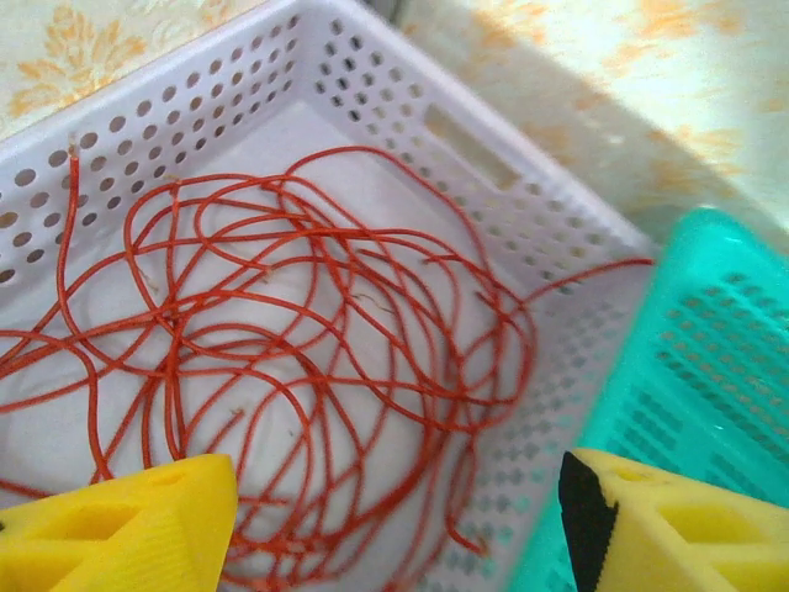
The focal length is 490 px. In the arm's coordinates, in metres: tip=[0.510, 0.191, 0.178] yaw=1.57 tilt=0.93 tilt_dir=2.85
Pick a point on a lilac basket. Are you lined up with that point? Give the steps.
Lilac basket: pixel (518, 185)
Spot straight below the gripper: (280, 501)
Error right in the image ≈ 0.115 m
Error up in the image ≈ 0.168 m
Image right, in the arm's axes = (cos(yaw), sin(yaw)) = (cos(1.57), sin(1.57)) = (0.001, 1.000)
Image up, in the arm's axes = (-sin(yaw), cos(yaw)) = (-1.000, 0.001)
Move = error right × image right + error up × image up = 0.115 × (0.001, 1.000) + 0.168 × (-1.000, 0.001) = (-0.168, 0.115) m
Target = tip + move = (0.510, 0.191) + (-0.168, 0.115) = (0.342, 0.306) m
Distance to move = √((-0.168)² + 0.115²) = 0.204 m
Lined up (within 0.02 m)? 0.204 ≥ 0.02, so no
